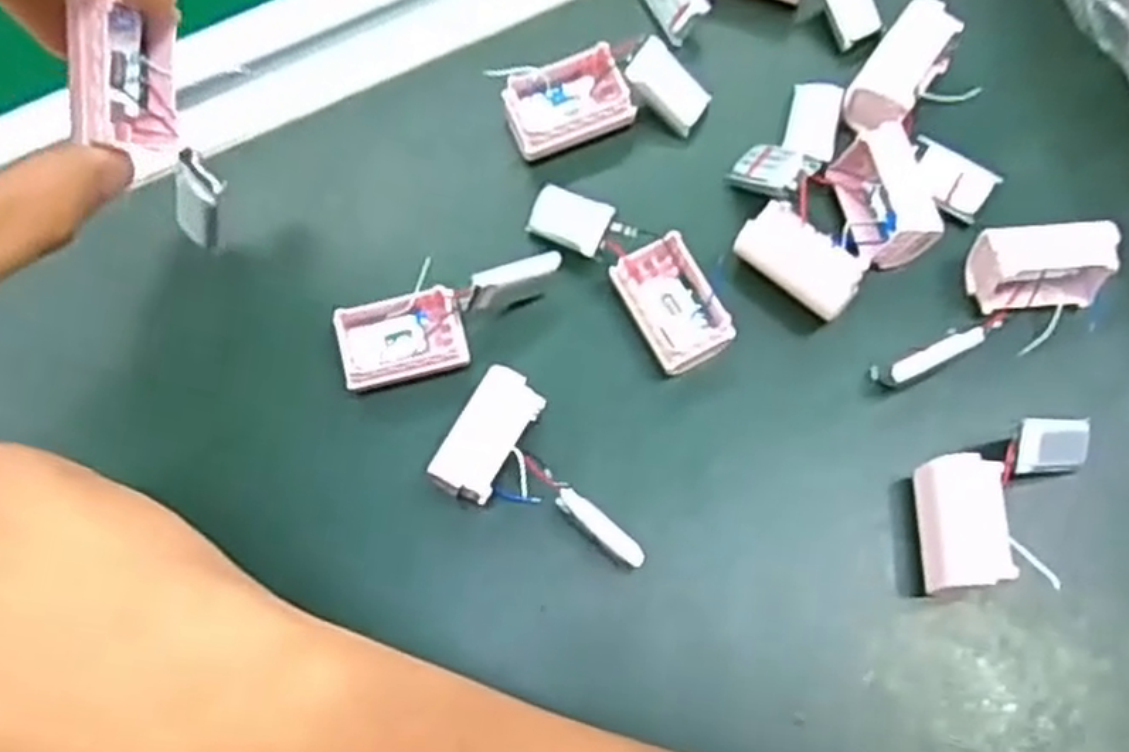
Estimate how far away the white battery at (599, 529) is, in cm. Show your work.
Edges: (557, 490), (642, 567)
Actual size ≈ 3.0 cm
Apparent size = √((642 − 557)² + (567 − 490)²) = 115 px
Focal length ≈ 1010 px
Distance = focal length × actual size ÷ apparent size = 1010 × 3.0 ÷ 115 = 26.3 cm
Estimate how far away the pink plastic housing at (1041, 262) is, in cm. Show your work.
Edges: (964, 273), (1120, 262)
Actual size ≈ 4.3 cm
Apparent size = √((1120 − 964)² + (273 − 262)²) = 156 px
Distance = focal length × actual size ÷ apparent size = 1010 × 4.3 ÷ 156 = 27.8 cm
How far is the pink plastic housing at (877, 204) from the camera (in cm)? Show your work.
Edges: (857, 135), (908, 264)
Actual size ≈ 3.9 cm
Apparent size = √((908 − 857)² + (264 − 135)²) = 139 px
Distance = focal length × actual size ÷ apparent size = 1010 × 3.9 ÷ 139 = 28.3 cm
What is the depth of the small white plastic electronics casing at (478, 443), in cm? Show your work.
Edges: (524, 376), (451, 495)
Actual size ≈ 3.7 cm
Apparent size = √((524 − 451)² + (495 − 376)²) = 140 px
Distance = focal length × actual size ÷ apparent size = 1010 × 3.7 ÷ 140 = 26.7 cm
